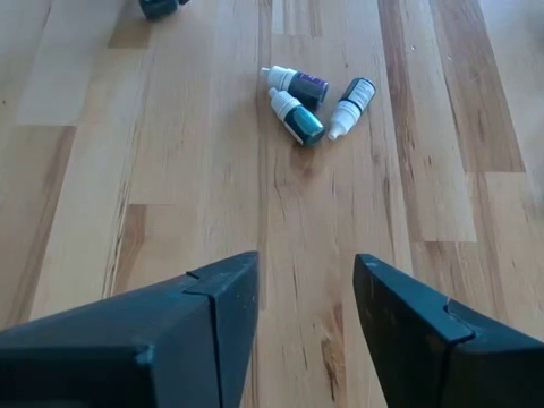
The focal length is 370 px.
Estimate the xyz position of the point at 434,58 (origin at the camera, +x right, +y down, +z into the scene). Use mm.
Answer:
(127, -114, 284)

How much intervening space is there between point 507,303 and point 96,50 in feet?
1.080

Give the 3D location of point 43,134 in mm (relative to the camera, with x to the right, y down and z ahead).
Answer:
(-155, -47, 250)

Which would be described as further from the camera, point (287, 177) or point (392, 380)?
point (287, 177)

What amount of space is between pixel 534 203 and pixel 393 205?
0.095 meters

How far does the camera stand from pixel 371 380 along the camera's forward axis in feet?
0.646

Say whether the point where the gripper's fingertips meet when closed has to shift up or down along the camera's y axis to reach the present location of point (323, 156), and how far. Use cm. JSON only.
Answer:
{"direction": "up", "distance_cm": 5.0}

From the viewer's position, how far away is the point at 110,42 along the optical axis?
0.281m

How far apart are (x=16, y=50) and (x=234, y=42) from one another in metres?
0.163

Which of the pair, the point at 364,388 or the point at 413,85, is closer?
the point at 364,388

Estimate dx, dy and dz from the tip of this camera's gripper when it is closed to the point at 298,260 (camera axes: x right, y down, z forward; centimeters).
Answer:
(0.4, 1.5, 11.2)

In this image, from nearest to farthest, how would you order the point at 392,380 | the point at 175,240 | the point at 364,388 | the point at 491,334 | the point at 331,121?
the point at 491,334, the point at 392,380, the point at 364,388, the point at 175,240, the point at 331,121

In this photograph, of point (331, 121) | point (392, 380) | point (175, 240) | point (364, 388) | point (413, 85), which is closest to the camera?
point (392, 380)

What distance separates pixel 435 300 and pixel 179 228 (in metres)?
0.178

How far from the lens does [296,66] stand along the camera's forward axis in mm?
277

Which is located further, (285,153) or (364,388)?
(285,153)

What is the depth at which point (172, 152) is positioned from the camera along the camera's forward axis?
0.247m

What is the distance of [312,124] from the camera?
238 mm

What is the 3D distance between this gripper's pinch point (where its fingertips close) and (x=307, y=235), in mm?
119

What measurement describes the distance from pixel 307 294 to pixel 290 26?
0.210 metres

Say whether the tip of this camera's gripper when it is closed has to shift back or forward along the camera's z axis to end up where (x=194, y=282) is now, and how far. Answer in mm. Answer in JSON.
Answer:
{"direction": "back", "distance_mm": 31}

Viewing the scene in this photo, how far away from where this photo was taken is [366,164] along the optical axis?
24.7cm

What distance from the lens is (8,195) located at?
0.232 meters

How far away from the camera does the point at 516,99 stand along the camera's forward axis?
27.1cm

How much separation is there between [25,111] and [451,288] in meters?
0.303

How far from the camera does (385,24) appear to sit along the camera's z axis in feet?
0.972

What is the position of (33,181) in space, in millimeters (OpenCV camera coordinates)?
(-153, -14, 236)
